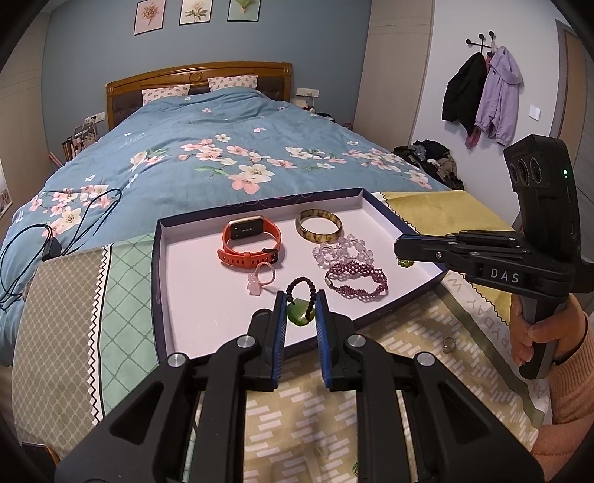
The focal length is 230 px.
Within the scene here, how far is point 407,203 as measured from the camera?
38.2cm

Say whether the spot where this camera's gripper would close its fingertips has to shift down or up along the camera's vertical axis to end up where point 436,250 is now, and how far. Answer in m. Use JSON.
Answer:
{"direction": "up", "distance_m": 0.026}

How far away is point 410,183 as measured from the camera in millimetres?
695

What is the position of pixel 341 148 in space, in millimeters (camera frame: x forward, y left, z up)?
(926, -183, 392)

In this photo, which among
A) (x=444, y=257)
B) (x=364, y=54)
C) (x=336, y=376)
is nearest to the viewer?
(x=336, y=376)

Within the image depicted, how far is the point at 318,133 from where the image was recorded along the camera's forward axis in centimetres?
106.6

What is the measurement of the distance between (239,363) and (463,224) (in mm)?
452

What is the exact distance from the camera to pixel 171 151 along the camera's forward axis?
0.581 meters

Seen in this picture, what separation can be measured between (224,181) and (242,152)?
0.937 feet

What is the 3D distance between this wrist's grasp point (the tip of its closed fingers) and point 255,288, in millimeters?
91

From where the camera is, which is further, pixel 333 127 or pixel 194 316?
pixel 333 127

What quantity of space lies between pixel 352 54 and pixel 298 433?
112.80 inches

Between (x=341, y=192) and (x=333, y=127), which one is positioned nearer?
(x=341, y=192)

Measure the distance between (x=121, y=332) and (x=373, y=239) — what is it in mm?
312

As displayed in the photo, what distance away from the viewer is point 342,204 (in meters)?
0.340

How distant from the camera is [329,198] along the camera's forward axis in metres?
0.328

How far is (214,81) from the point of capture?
1519mm

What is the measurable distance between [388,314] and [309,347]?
0.092 m

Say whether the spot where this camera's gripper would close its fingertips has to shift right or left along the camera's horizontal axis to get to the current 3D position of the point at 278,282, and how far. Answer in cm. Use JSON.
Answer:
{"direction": "left", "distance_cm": 2.1}

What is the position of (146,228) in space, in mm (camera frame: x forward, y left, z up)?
(349, 278, 20)

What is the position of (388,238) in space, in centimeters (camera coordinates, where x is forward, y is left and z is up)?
(30.3, -12.4, 0.2)

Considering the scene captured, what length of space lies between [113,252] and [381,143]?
244.0 centimetres

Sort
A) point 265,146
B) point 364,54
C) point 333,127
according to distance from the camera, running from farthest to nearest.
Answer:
point 364,54, point 333,127, point 265,146

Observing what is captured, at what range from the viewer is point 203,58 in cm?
145.6

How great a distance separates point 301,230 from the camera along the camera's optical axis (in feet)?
0.921

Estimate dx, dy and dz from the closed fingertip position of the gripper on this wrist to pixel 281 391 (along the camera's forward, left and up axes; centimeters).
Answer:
(1.3, 1.3, -7.9)

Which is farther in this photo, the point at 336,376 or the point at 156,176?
the point at 156,176
